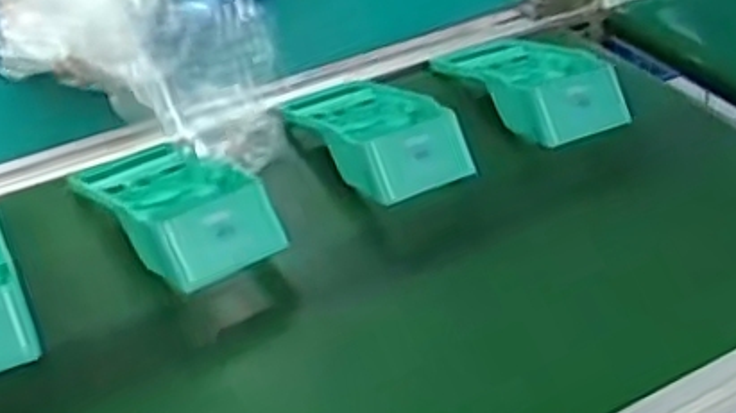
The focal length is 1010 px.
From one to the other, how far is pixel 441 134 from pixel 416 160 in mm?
28

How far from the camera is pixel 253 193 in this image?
0.68 metres

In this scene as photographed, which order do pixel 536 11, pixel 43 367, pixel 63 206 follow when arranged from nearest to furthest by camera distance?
pixel 43 367 < pixel 63 206 < pixel 536 11

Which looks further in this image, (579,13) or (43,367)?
(579,13)

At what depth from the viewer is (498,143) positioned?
2.701ft

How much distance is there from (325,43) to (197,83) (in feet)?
1.70

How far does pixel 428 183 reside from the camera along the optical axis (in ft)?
2.31

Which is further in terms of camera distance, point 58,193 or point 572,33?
point 572,33

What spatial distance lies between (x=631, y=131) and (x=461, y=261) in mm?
173

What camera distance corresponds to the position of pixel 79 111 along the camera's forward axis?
1.07m

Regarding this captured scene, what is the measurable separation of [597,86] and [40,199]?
0.43 meters

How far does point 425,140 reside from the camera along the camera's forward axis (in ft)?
2.33

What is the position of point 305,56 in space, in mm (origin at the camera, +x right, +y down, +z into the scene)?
(-80, -192, 1291)

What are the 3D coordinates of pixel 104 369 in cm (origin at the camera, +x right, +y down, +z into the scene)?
(-16.9, 10.5, 66.3)

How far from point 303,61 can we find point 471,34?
1.127 ft

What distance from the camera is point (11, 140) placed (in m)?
1.06

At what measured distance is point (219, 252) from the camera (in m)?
0.64

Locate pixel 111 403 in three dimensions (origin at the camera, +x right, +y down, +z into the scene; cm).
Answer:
(-16.4, 12.6, 66.3)

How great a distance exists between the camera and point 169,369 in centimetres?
68.6

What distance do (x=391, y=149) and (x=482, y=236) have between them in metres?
0.17

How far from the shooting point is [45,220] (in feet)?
2.43

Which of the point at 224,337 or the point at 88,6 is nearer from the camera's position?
the point at 224,337

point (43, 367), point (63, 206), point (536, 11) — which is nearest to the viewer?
point (43, 367)
